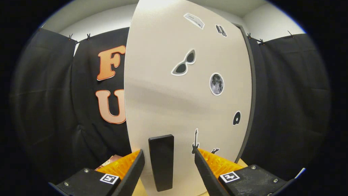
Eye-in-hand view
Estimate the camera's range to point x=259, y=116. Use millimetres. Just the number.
813

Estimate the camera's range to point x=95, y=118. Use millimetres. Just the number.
741

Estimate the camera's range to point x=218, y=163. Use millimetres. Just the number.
95

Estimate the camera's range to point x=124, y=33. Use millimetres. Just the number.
713

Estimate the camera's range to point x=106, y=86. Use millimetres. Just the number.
709

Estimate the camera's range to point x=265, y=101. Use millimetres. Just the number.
806

